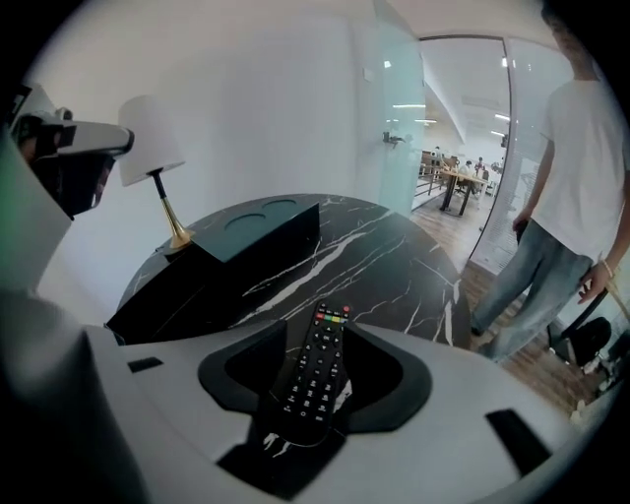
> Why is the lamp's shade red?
The lamp's shade is actually white, not red.
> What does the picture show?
A wide-angle view from a gripper shows a remote control at a dark veined table, with a lamp nearby and a person standing at the right.
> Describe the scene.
A gripper is at a dark round table with white marble-like veins, with a remote control between its jaws. A lamp and a dark box-like object with round recesses are on the table. A person in a white shirt and jeans stands to the right, and a doorway opens onto a room with people and tables.
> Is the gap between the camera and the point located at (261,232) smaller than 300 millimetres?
yes
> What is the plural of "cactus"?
Cacti or cactuses
